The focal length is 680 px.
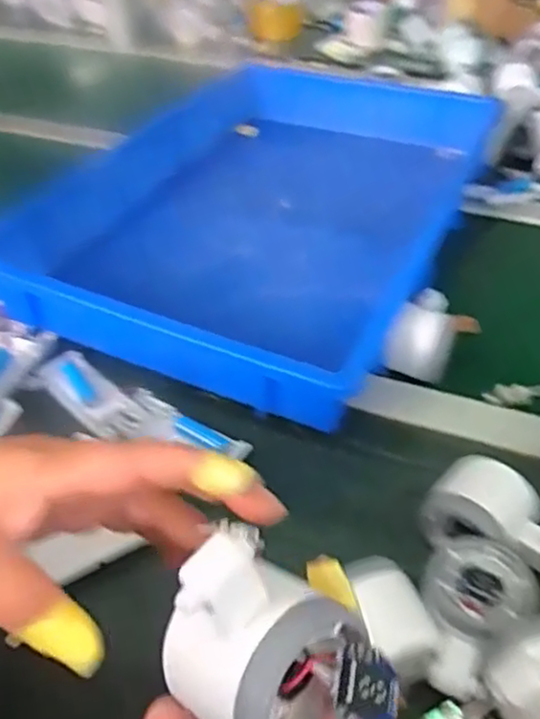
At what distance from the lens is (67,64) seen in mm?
1408

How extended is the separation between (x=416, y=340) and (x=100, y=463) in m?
0.352

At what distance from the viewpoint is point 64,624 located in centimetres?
24.4

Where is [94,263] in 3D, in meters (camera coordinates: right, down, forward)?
(-0.175, -0.095, 0.678)

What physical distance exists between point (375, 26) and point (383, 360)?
2.704ft

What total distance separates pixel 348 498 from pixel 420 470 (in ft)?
0.194

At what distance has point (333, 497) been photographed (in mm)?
502

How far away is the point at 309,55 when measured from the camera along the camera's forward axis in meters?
1.148

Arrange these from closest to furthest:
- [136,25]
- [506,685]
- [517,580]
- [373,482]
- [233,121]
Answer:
1. [506,685]
2. [517,580]
3. [373,482]
4. [233,121]
5. [136,25]

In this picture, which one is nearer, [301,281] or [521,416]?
[521,416]

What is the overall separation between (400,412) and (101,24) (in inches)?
44.53

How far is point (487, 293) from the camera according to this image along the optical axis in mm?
847

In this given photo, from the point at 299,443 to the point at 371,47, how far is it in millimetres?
890

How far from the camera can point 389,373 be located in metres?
0.567

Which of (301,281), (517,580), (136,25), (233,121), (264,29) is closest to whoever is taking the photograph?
(517,580)

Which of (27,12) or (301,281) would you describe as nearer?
(301,281)

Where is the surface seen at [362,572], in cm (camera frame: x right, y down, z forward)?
(5.2, 12.1, 38.4)

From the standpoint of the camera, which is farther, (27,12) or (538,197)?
(27,12)

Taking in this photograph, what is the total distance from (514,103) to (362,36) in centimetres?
34.6

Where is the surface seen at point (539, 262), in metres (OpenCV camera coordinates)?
(0.321, -0.115, 0.807)

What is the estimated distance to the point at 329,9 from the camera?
1.202 meters

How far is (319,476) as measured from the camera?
0.511 metres

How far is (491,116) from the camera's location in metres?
0.812
